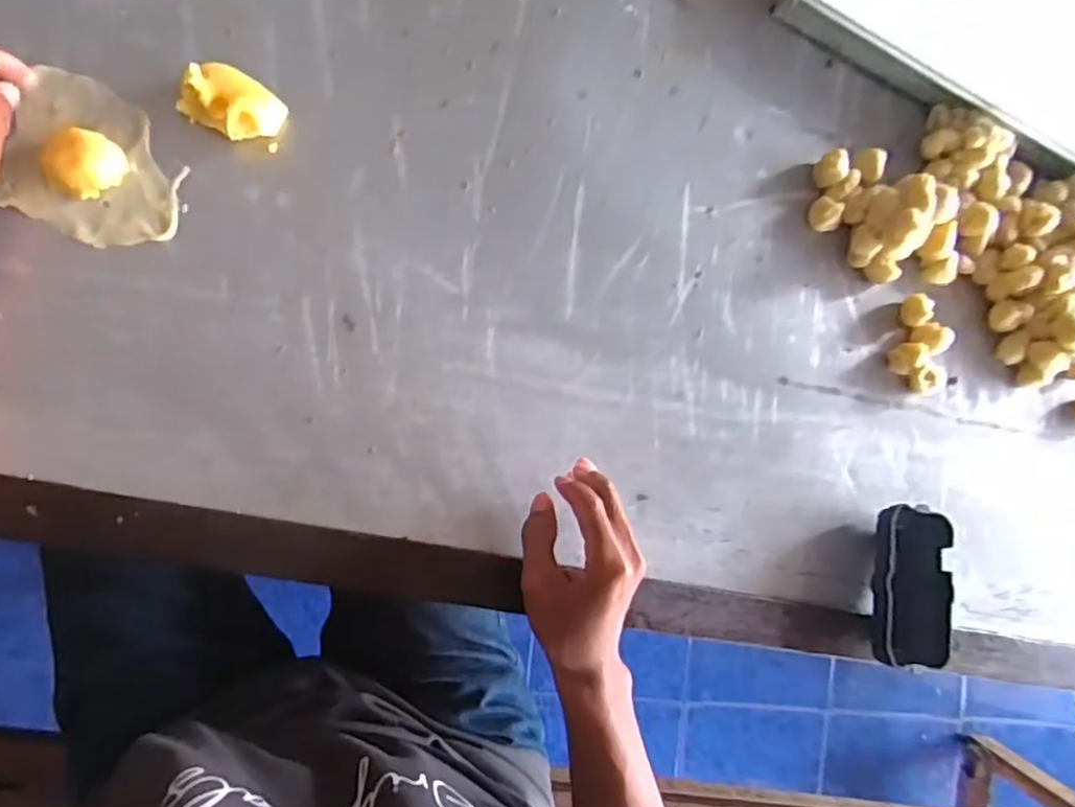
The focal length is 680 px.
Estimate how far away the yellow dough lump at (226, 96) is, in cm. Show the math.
Opposite edges: (182, 76), (285, 126)
Real span ~ 6.8 cm
Span in pixels = sqrt((285 - 182)**2 + (126 - 76)**2) = 114 px
Distance from the camera = focal length * real span / span in pixels = 680 * 6.8 / 114 = 40.6 cm
